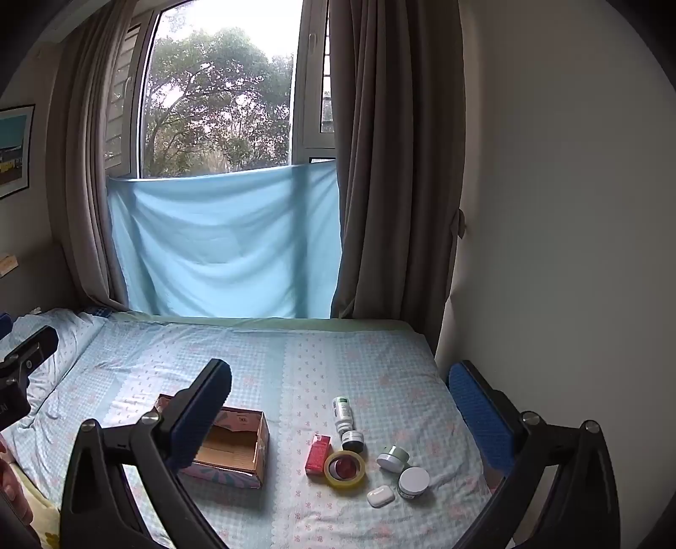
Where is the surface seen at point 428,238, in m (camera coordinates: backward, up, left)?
(-0.968, 0.197, -0.354)

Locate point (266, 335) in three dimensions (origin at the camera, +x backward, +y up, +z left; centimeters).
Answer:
(-95.8, -17.7, 27.6)

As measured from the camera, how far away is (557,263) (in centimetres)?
44.7

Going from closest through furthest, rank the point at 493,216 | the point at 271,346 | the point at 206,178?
1. the point at 493,216
2. the point at 271,346
3. the point at 206,178

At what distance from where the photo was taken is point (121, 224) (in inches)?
39.61

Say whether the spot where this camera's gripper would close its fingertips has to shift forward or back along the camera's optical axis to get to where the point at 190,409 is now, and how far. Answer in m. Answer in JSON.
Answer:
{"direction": "back", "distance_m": 0.059}

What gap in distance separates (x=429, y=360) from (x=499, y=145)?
30.55 inches

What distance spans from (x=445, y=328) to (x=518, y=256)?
1.739 ft

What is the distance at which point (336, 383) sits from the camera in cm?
76.4

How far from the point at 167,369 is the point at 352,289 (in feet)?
2.57

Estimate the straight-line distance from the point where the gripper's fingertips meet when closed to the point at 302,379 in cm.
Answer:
69.8

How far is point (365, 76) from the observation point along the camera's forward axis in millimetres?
656

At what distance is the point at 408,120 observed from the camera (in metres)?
0.74

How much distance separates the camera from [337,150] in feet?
2.81

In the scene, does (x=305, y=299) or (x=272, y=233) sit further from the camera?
(x=305, y=299)

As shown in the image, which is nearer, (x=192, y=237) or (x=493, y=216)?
(x=493, y=216)

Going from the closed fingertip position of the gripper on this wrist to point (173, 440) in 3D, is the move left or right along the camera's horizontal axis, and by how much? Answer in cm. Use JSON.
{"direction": "left", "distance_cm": 5.1}

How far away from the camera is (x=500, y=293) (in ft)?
2.25

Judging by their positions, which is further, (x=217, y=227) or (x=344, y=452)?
(x=217, y=227)

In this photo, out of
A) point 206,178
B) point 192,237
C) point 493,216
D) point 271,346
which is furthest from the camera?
point 192,237

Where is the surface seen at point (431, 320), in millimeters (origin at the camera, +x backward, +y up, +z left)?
(-1059, -137, -398)

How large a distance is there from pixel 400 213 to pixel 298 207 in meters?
0.45

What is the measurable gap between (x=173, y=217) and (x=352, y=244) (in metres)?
0.88

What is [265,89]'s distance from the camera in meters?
0.88

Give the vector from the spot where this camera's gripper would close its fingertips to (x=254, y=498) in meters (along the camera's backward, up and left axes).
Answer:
(-0.288, -0.435, 0.190)

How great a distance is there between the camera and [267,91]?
879 millimetres

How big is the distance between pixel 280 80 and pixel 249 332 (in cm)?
111.0
